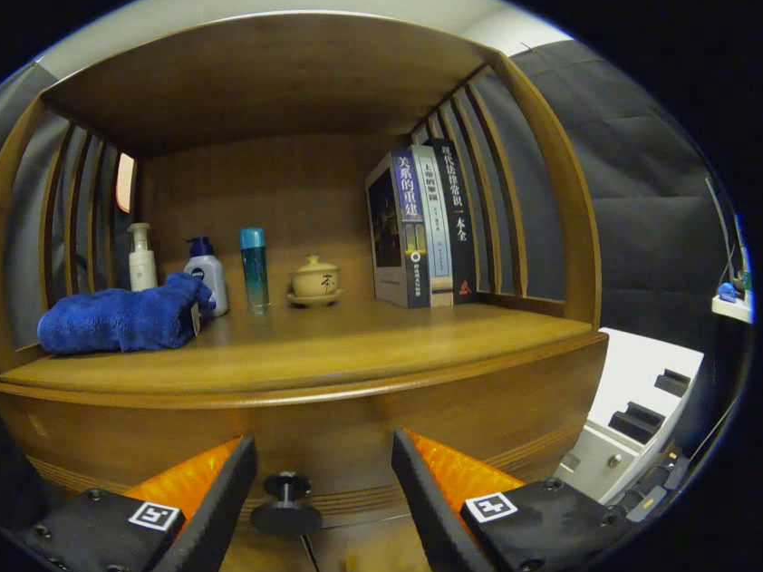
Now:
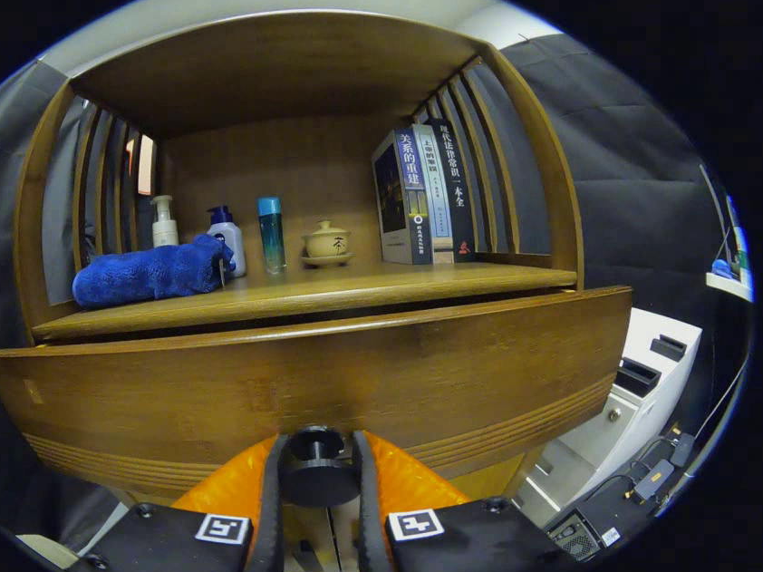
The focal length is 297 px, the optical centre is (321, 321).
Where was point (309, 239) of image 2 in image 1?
[295, 276]
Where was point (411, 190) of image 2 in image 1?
[409, 223]
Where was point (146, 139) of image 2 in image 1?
[125, 157]
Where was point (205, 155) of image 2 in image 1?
[187, 177]
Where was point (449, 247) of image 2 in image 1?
[448, 288]
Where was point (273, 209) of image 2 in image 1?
[256, 242]
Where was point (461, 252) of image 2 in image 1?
[462, 293]
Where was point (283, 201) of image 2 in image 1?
[268, 232]
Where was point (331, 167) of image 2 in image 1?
[321, 192]
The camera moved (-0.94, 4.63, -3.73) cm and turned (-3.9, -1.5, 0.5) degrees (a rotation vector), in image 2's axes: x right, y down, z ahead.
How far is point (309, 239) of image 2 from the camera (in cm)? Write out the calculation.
Same point in image 1: (295, 276)
Lens distortion: too large to triangulate
Estimated depth ≈ 48.3 cm
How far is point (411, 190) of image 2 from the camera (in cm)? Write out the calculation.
Same point in image 1: (409, 223)
Lens distortion: too large to triangulate
Estimated depth ≈ 37.7 cm
